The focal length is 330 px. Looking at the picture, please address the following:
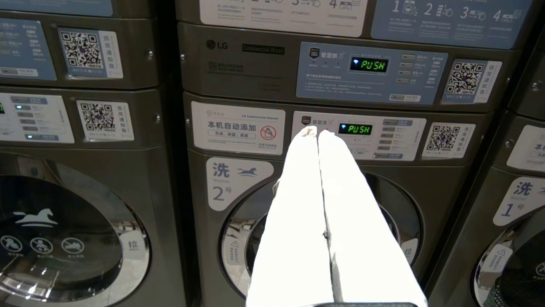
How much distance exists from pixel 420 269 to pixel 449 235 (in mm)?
130

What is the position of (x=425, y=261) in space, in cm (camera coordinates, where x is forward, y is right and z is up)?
(90.0, 43.2, -30.6)

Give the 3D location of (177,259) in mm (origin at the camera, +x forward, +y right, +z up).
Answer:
(907, -263, -293)

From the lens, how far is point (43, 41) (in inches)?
22.95

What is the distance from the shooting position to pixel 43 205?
0.788 meters

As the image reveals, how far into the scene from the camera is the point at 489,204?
2.502 feet

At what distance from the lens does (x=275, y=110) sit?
2.115 ft

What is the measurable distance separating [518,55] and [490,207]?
362 mm

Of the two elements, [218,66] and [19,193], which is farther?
[19,193]

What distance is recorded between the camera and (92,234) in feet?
2.726

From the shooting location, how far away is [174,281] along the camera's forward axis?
0.943m

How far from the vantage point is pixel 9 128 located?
66.3 cm

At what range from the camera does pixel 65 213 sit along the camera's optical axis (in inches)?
31.47

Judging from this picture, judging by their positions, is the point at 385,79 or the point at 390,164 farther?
the point at 390,164

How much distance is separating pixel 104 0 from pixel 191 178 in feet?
1.255

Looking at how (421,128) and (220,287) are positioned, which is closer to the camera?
(421,128)

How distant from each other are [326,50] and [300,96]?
0.097m

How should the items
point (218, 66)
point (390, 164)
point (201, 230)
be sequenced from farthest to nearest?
point (201, 230) > point (390, 164) > point (218, 66)

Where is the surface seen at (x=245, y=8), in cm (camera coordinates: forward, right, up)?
(55.3, -4.4, 24.0)

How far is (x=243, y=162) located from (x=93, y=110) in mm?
309

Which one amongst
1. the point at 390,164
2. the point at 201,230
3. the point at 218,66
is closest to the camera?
the point at 218,66

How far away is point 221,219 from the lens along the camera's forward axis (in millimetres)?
798

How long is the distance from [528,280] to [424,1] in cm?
82.4
